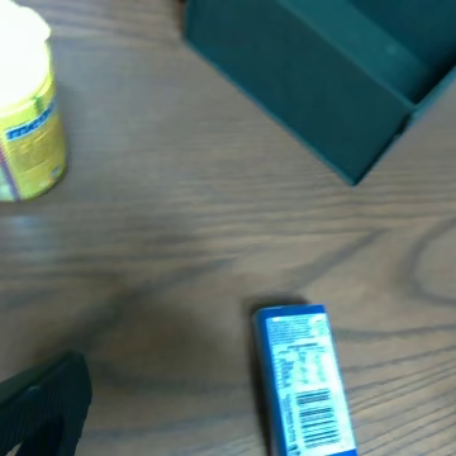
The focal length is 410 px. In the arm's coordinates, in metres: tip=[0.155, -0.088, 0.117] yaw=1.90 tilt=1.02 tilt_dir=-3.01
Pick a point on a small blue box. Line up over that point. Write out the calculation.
Small blue box: at (312, 424)
Going straight down, the gripper lands at: (189, 422)
Error right in the image ≈ 0.055 m
Error up in the image ≈ -0.001 m
Image right, in the arm's axes = (cos(yaw), sin(yaw)) = (cos(1.90), sin(1.90)) = (-0.323, 0.946)
Image up, in the arm's axes = (-sin(yaw), cos(yaw)) = (-0.946, -0.323)
Move = error right × image right + error up × image up = 0.055 × (-0.323, 0.946) + (-0.001) × (-0.946, -0.323) = (-0.017, 0.052) m
Goal = tip + move = (0.155, -0.088) + (-0.017, 0.052) = (0.138, -0.036) m
Length of the move = √((-0.017)² + 0.052²) = 0.055 m
Lined up before the move (within 0.02 m)? 0.055 ≥ 0.02, so no
